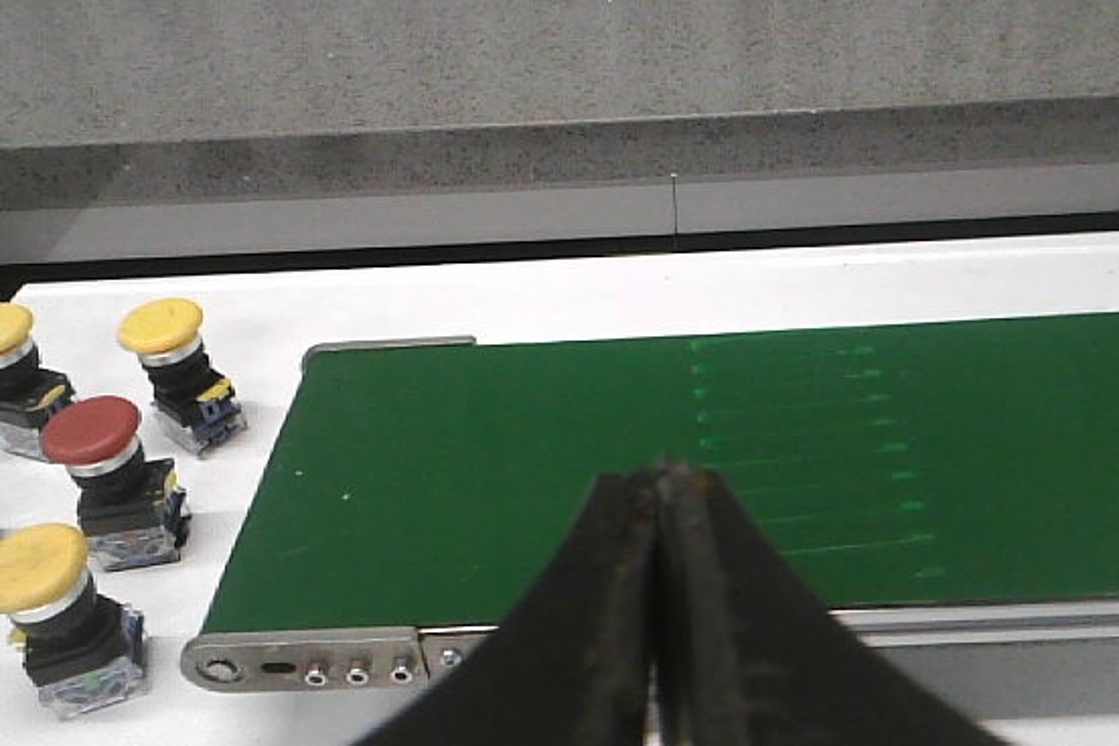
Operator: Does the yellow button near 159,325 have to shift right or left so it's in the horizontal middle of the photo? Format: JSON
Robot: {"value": "right"}
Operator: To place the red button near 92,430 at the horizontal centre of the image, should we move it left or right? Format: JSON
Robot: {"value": "right"}
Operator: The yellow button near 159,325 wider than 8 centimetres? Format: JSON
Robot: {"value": false}
